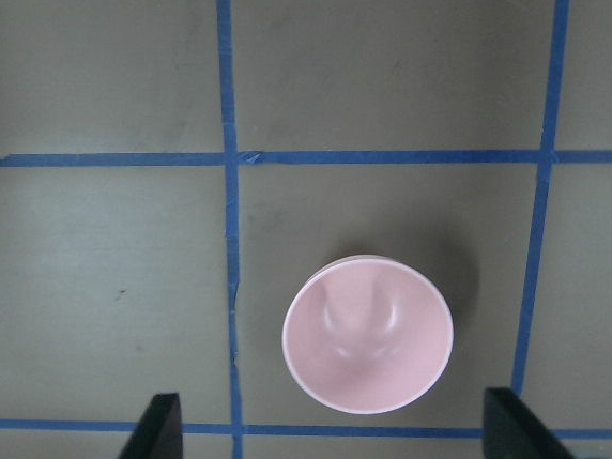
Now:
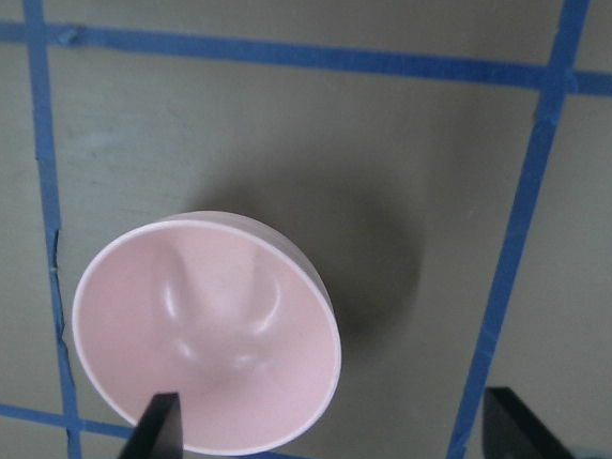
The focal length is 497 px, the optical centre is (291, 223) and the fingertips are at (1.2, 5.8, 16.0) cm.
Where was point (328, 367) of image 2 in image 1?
[444, 340]
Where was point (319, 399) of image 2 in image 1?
[439, 364]
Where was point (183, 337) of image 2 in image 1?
[336, 343]
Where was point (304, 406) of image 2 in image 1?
[427, 371]
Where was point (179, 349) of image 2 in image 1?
[335, 350]
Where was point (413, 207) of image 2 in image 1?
[471, 240]
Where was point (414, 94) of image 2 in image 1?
[465, 173]
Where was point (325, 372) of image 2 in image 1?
[442, 345]
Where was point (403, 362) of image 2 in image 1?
[474, 342]
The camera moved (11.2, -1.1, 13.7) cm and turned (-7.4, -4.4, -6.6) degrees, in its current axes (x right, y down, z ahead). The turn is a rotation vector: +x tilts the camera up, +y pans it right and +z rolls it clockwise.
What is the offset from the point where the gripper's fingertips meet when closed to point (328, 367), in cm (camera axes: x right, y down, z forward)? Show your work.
Same point in image 1: (444, 340)
Lens distortion: small
Without the rotation = (444, 340) rotated by (7.4, 4.4, 6.6) degrees = (472, 295)
Shift in x = 472 - 328 = 144 px
Pixels from centre = 472 - 291 = 181 px
Depth = (focal length * move right - pixels from centre * move ahead) / shift = (497 * 11.2 - 181 * 13.7) / 144 = (5566.4 - 2479.7) / 144 = 3086.7 / 144 = 21.4 cm
Right of the camera = (x - centre x) * depth / focal length = (328 - 291) * 21.4 / 497 = 1.6 cm
Down from the camera = (y - centre y) * depth / focal length = (367 - 223) * 21.4 / 497 = 6.2 cm
Offset = (right, down, depth) - fingertips = (1.6, 6.2, 21.4) - (1.2, 5.8, 16.0) = (0.4, 0.4, 5.4) cm
Would the fingertips close on that exact spot? no
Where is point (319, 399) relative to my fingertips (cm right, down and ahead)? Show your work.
Same point in image 1: (439, 364)
Lens distortion: small
Without the rotation = (439, 364) rotated by (7.4, 4.4, 6.6) degrees = (463, 317)
Shift in x = 463 - 319 = 144 px
Pixels from centre = 463 - 291 = 172 px
Depth = (focal length * move right - pixels from centre * move ahead) / shift = (497 * 11.2 - 172 * 13.7) / 144 = (5566.4 - 2356.4) / 144 = 3210 / 144 = 22.3 cm
Right of the camera = (x - centre x) * depth / focal length = (319 - 291) * 22.3 / 497 = 1.3 cm
Down from the camera = (y - centre y) * depth / focal length = (399 - 223) * 22.3 / 497 = 7.9 cm
Offset = (right, down, depth) - fingertips = (1.3, 7.9, 22.3) - (1.2, 5.8, 16.0) = (0.1, 2.1, 6.3) cm
Would the fingertips close on that exact spot? no
